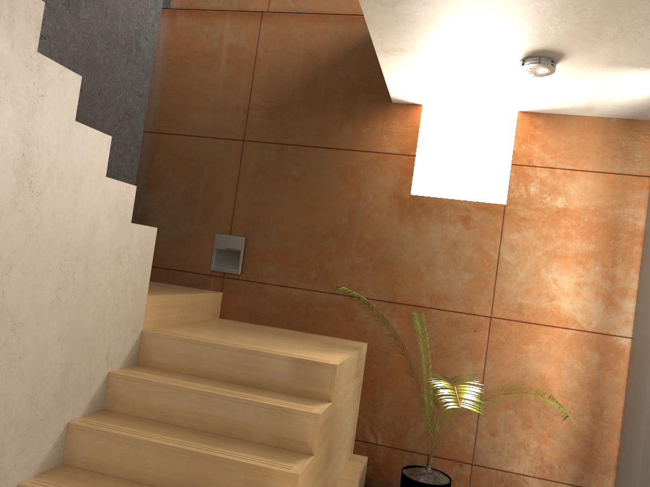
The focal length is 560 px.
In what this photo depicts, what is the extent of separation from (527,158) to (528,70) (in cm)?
85

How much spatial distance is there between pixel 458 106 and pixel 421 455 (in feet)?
7.36

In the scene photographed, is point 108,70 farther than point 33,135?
Yes

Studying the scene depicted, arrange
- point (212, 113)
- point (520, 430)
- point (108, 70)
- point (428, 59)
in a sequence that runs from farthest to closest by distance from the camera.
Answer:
point (212, 113)
point (108, 70)
point (520, 430)
point (428, 59)

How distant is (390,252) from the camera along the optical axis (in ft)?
12.1

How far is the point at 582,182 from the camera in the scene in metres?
3.45

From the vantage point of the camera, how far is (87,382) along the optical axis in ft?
8.34

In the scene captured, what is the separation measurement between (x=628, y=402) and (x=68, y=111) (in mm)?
3274

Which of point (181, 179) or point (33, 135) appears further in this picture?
point (181, 179)

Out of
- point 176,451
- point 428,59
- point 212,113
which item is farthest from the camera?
point 212,113

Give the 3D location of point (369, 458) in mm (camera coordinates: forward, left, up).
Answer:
(3623, -288, -1383)

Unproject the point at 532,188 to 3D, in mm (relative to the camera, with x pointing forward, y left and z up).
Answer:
(3516, -1294, 343)

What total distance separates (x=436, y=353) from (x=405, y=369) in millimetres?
224

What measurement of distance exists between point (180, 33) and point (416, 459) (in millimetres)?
3387

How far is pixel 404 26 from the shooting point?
8.48ft

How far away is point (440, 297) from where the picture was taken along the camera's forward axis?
141 inches

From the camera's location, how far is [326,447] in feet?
8.85

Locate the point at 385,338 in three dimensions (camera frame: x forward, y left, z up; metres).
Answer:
(3.65, -0.39, -0.62)

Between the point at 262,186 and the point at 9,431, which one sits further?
the point at 262,186

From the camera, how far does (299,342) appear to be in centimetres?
326

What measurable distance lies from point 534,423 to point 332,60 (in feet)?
8.81

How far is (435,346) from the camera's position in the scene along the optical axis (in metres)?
3.58

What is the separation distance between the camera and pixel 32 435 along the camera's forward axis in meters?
2.23
